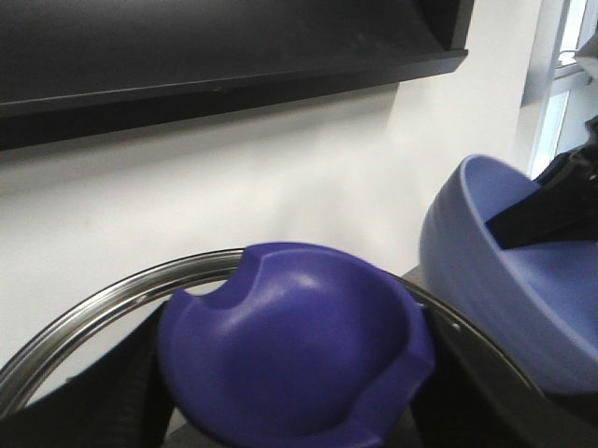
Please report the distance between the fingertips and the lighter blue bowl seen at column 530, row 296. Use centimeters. ~12.5 centimeters
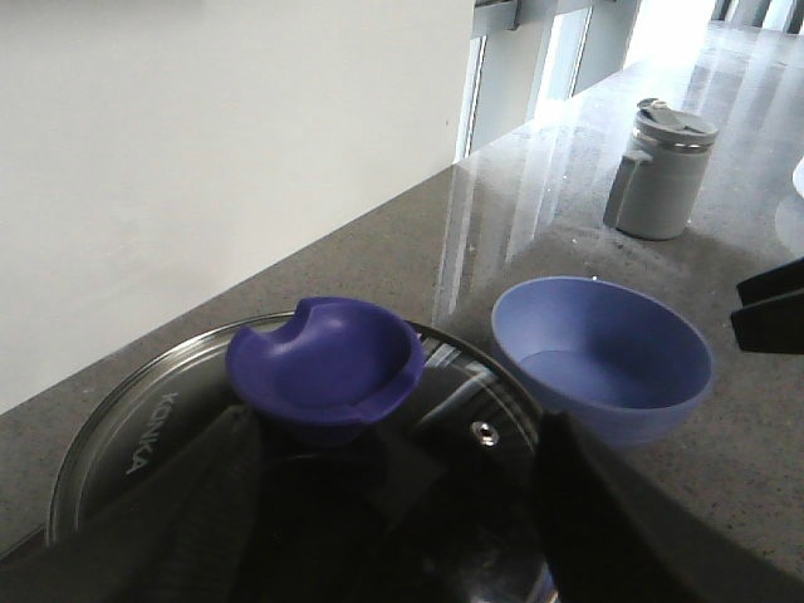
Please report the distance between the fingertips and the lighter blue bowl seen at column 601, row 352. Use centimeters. ~40.5 centimeters
